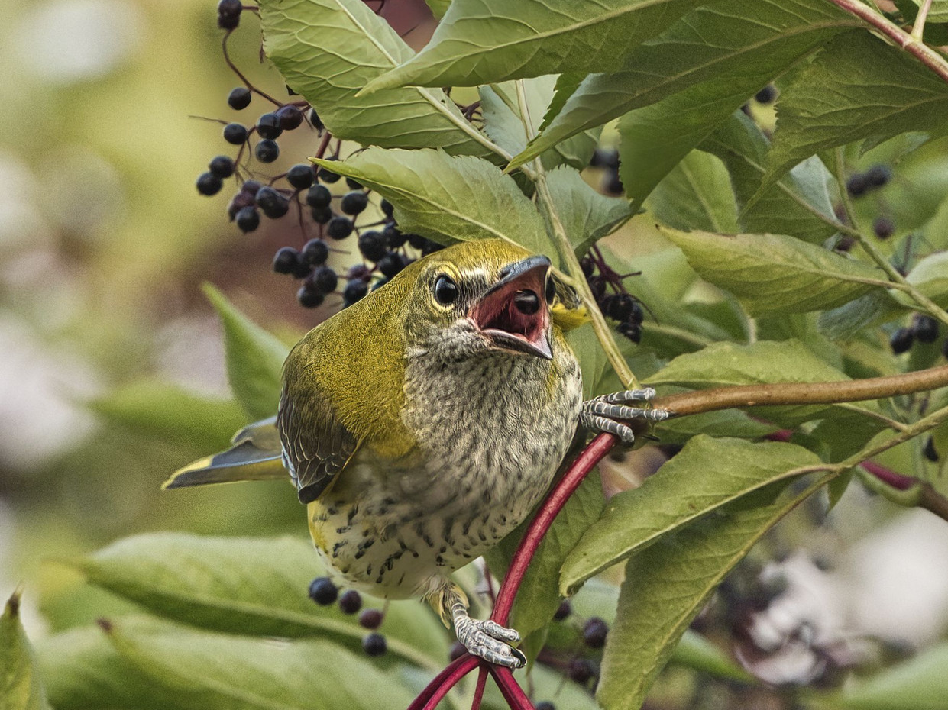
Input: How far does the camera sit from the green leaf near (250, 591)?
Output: approximately 71.0cm
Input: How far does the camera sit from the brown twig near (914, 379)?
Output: approximately 52.0cm
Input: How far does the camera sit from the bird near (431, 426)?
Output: approximately 60.6cm
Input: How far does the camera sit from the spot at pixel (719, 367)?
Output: approximately 52.3cm
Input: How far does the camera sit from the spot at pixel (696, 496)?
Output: approximately 52.5cm
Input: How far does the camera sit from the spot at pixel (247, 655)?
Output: approximately 68.8cm
